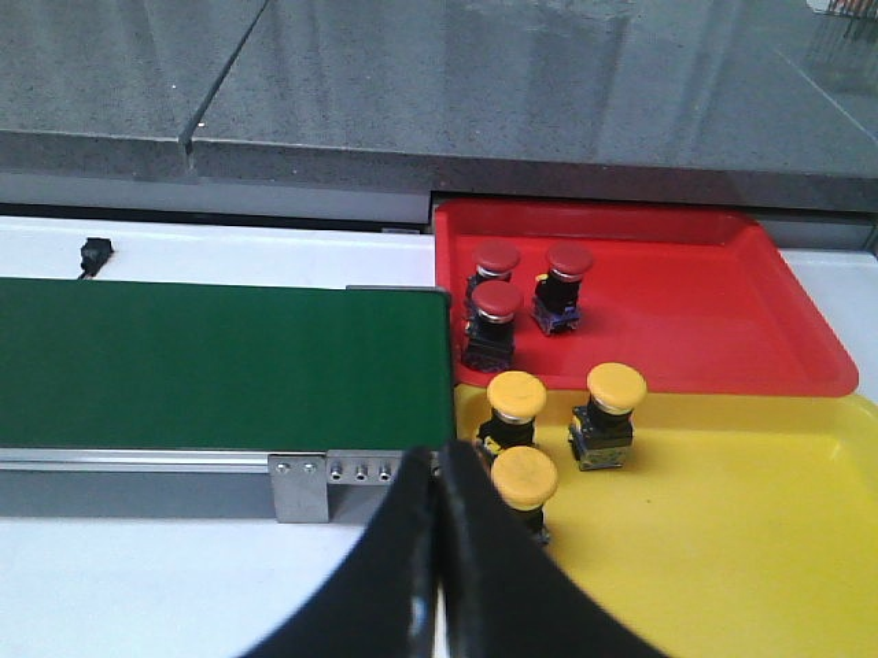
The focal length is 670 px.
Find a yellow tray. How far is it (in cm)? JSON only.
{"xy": [730, 542], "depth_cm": 44.0}
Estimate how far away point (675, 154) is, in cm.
64.3
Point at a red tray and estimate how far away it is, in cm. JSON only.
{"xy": [690, 298], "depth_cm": 62.5}
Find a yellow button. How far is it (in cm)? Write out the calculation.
Pixel: (523, 472)
Endpoints: (508, 448), (541, 503)
Apparent size = √((541 − 508)² + (503 − 448)²) = 64 px
True size ≈ 3.6 cm
Depth = focal length × true size / apparent size = 670 × 3.6 / 64 = 37.7 cm
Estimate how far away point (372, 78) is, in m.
0.732
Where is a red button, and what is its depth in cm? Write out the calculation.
Pixel: (495, 298)
Endpoints: (472, 299), (521, 299)
Apparent size = 521 − 472 = 49 px
True size ≈ 3.6 cm
Depth = focal length × true size / apparent size = 670 × 3.6 / 49 = 49.2 cm
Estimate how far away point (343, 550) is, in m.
0.425
